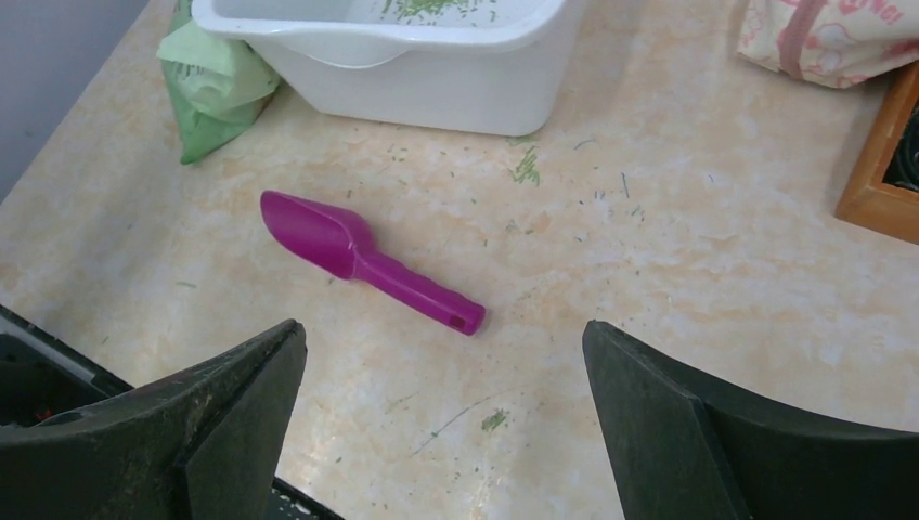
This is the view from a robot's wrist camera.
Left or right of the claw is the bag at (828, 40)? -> right
